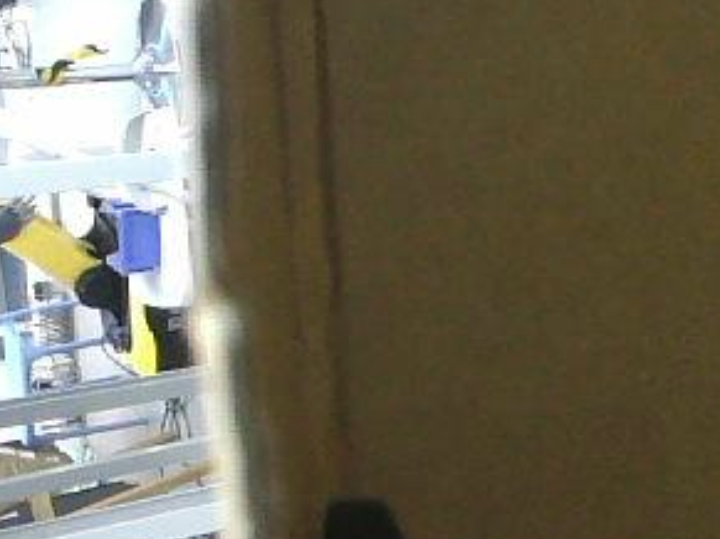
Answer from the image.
The distance between the lens and point (25,372) is 385 cm.
The depth of point (115,48) is 369 cm.
Between point (397,493) and point (122,228), the one lying at greater depth is point (122,228).
Of point (45,40) and point (112,55), the one in front from the camera's view is point (112,55).
Point (16,218) lies at roughly 322 cm from the camera.
Point (122,228) and point (16,218) sit about 105 cm from each other.
From point (45,40) to point (112,55) it is 85 cm.
